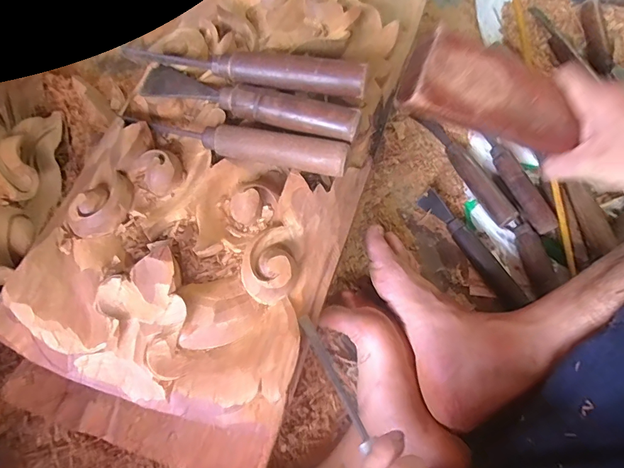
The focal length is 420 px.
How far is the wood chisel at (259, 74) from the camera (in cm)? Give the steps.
Edges: (122, 49), (365, 81)
Real size ≈ 21.9 cm
Size in pixels = sqrt((365 - 122)^2 + (81 - 49)^2) = 245 px
Distance = focal length * real size / size in pixels = 420 * 21.9 / 245 = 37.5 cm
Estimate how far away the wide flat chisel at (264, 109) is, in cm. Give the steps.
Edges: (144, 79), (357, 127)
Real size ≈ 18.8 cm
Size in pixels = sqrt((357 - 144)^2 + (127 - 79)^2) = 218 px
Distance = focal length * real size / size in pixels = 420 * 18.8 / 218 = 36.2 cm
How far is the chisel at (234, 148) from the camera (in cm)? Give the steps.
Edges: (144, 121), (347, 155)
Real size ≈ 17.2 cm
Size in pixels = sqrt((347 - 144)^2 + (155 - 121)^2) = 206 px
Distance = focal length * real size / size in pixels = 420 * 17.2 / 206 = 35.1 cm
